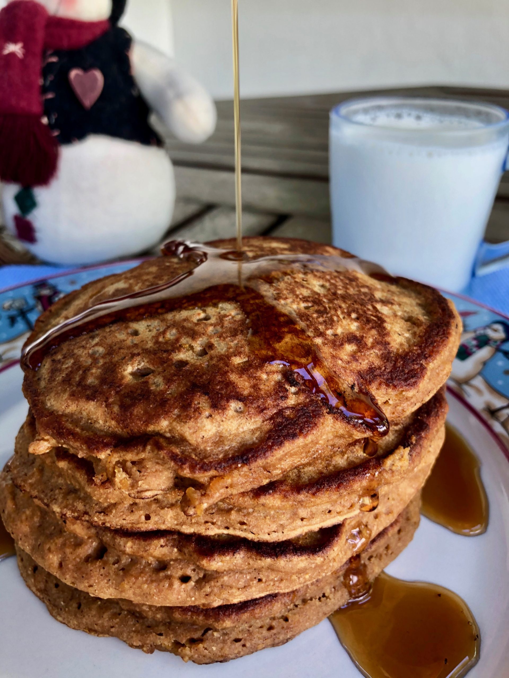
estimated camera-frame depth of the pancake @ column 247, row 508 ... 23 cm.
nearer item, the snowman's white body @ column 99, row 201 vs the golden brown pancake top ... The golden brown pancake top.
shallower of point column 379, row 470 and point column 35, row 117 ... Point column 379, row 470.
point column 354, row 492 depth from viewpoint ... 23 cm.
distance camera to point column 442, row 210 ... 36 cm.
